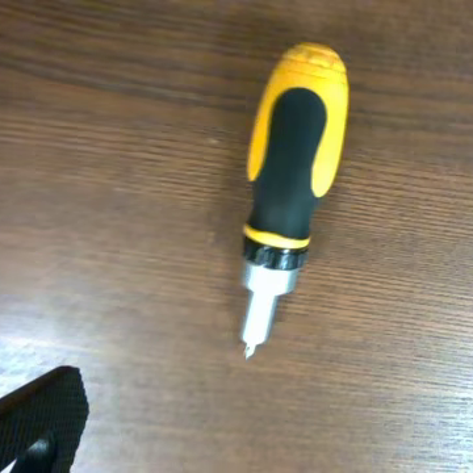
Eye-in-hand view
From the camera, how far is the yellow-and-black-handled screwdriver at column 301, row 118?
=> 13.2 centimetres.
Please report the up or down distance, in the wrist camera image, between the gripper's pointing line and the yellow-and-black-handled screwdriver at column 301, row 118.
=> 4.7 centimetres up.
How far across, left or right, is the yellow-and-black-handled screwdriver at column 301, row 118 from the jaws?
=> 0.5 centimetres right.
